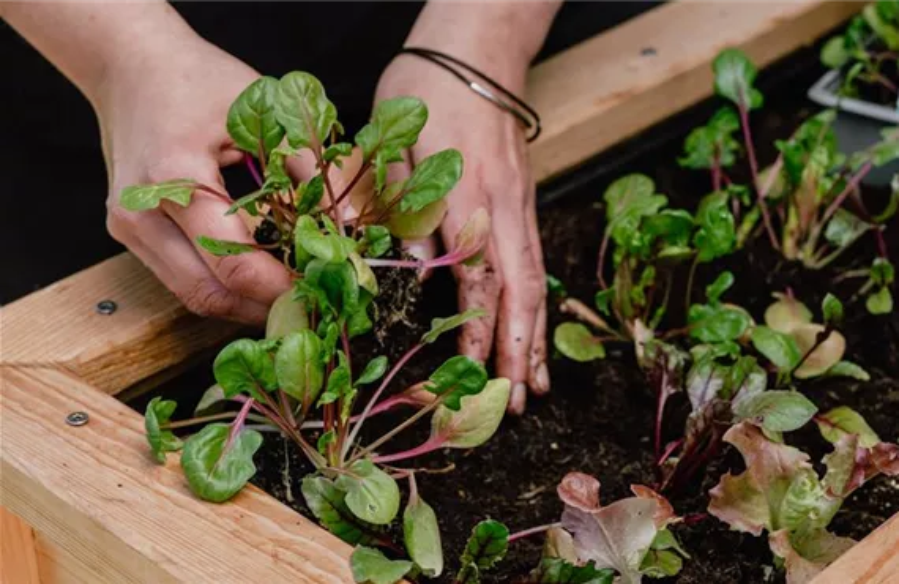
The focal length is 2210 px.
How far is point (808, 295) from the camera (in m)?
0.902
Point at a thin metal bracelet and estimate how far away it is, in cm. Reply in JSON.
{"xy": [483, 87], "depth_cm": 86.8}
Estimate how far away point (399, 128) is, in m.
0.751
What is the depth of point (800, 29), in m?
1.052
